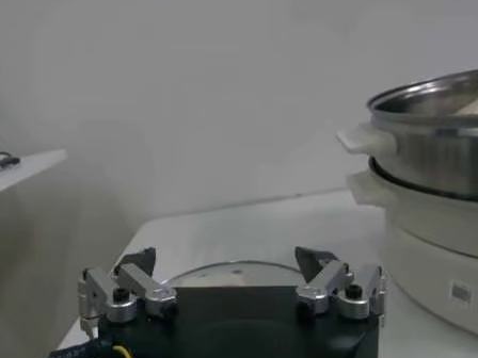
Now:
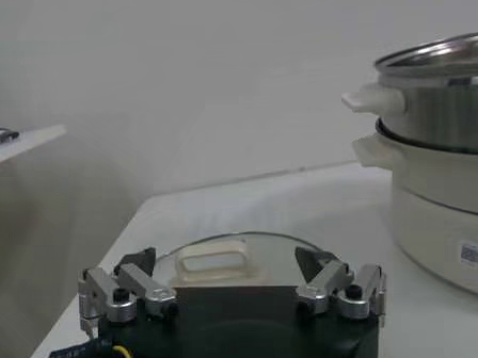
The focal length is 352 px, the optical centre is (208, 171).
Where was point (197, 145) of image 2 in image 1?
[195, 170]
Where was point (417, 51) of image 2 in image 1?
[408, 89]
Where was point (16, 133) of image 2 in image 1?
[17, 159]
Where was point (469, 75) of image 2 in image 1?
[456, 126]
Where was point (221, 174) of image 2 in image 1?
[218, 198]
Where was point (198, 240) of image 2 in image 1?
[196, 267]
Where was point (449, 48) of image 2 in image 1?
[438, 87]
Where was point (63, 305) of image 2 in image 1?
[57, 327]
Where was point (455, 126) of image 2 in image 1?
[443, 171]
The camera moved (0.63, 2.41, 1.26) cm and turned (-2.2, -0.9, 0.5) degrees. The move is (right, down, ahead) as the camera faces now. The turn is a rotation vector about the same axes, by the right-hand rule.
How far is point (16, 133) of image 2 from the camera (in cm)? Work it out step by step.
In image 1: (17, 159)
Lens distortion: small
Corrected for the turn = (17, 159) rotated by (2.2, 0.9, -0.5) degrees = (24, 147)
Parallax in y = 147 - 133 = 14 px
Pixels from centre = 147 - 171 = -24 px
Depth = (focal length × move down - pixels from centre × move ahead) / parallax = (352 × 2.41 - (-24) × 1.26) / 14 = (848.32 - (-30.24)) / 14 = 878.56 / 14 = 62.8 cm
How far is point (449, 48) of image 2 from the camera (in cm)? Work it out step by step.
In image 1: (438, 87)
Lens distortion: small
Corrected for the turn = (438, 87) rotated by (2.2, 0.9, -0.5) degrees = (448, 70)
Parallax in y = 70 - 48 = 22 px
Pixels from centre = 70 - 171 = -101 px
Depth = (focal length × move down - pixels from centre × move ahead) / parallax = (352 × 2.41 - (-101) × 1.26) / 22 = (848.32 - (-127.26)) / 22 = 975.58 / 22 = 44.3 cm
